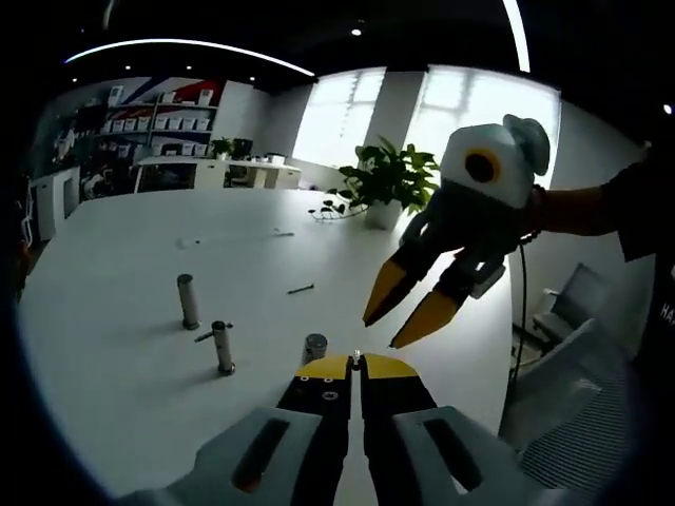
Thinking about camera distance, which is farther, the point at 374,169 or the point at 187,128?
the point at 187,128

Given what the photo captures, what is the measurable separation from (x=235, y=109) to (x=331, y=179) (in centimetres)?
326.2

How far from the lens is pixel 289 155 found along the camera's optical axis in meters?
4.206

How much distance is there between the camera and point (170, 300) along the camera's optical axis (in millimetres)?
226

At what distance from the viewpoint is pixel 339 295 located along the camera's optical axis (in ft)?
1.208

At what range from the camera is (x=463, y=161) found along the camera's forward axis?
132 millimetres

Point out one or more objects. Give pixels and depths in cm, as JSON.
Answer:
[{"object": "loose cotter pin", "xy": [301, 287], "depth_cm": 35.9}]

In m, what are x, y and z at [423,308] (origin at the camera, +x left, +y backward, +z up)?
(-0.046, -0.137, -0.033)

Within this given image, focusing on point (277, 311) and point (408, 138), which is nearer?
point (277, 311)

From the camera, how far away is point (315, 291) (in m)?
0.361

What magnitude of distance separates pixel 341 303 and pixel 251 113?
5.830 meters

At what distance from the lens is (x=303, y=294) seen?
13.47 inches

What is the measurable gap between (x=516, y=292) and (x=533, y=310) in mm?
299

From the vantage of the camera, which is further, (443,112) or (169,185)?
(169,185)

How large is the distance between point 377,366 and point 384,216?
780 millimetres

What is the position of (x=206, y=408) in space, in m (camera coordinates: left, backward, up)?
(0.129, -0.131, -0.134)

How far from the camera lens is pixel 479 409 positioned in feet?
0.634

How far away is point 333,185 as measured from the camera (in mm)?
3547
